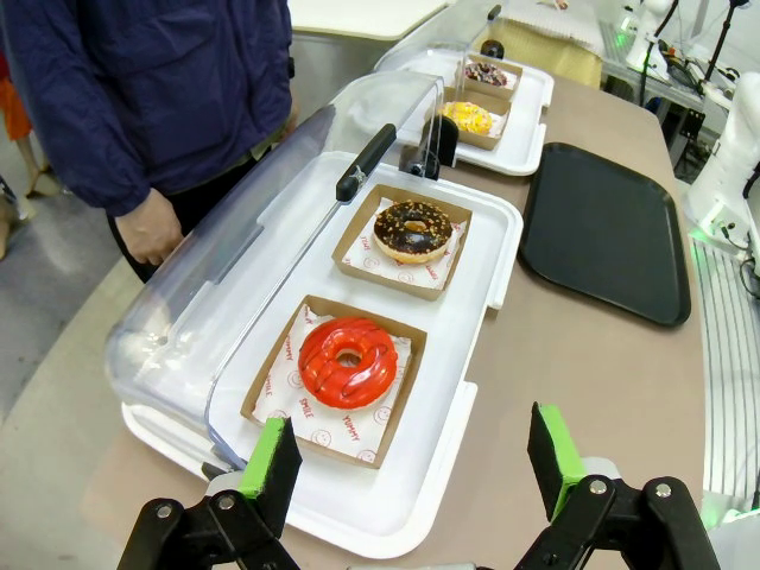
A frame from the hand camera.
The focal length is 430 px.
The breadth of the red donut at pixel (341, 386) is about 3.5 in.
The estimated width of the chocolate donut at pixel (412, 230) is 3.6 in.
By my estimate, the shallow brown cardboard tray at pixel (457, 214) is 21.2 in from the camera.
The camera sees the black tray at pixel (600, 236) at a depth of 22.2 in.
